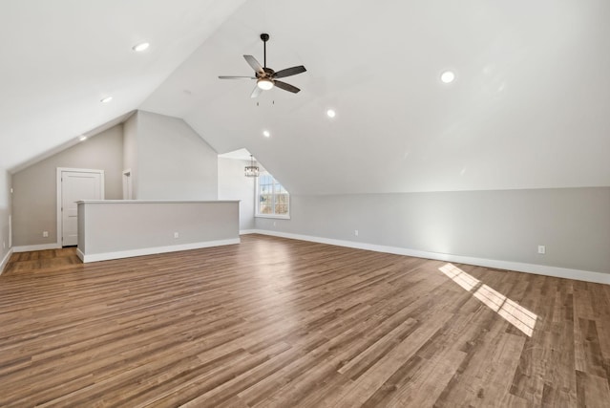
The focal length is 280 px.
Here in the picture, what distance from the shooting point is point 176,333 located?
2.38 metres

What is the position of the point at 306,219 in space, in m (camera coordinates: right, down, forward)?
(0.06, 0.45, 8.09)

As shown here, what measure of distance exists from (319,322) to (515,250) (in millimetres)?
3962

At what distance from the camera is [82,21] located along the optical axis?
1.90 m

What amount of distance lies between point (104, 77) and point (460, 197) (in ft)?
19.1

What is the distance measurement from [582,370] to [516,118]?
3012 mm

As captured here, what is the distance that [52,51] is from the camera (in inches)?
80.9

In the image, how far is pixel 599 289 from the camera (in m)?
3.65

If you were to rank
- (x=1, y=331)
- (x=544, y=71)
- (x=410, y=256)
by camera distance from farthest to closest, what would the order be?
(x=410, y=256) > (x=544, y=71) > (x=1, y=331)

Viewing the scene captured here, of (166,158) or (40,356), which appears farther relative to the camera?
(166,158)

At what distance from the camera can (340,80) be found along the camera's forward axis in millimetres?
4264

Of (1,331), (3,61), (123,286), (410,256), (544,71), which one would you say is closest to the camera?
(3,61)

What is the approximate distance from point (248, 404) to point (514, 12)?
13.4ft

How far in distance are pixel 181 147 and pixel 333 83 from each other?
518 centimetres

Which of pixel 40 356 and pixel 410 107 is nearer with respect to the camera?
pixel 40 356

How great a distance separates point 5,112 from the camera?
264 centimetres

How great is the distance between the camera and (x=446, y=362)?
1.99 m

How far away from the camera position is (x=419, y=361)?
6.54 feet

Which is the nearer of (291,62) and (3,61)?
(3,61)

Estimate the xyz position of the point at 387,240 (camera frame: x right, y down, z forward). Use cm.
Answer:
(187, 82, 628)

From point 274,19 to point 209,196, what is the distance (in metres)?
5.82

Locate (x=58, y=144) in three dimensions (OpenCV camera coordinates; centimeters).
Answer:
(-505, -121, 566)

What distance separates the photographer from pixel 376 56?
12.1 ft
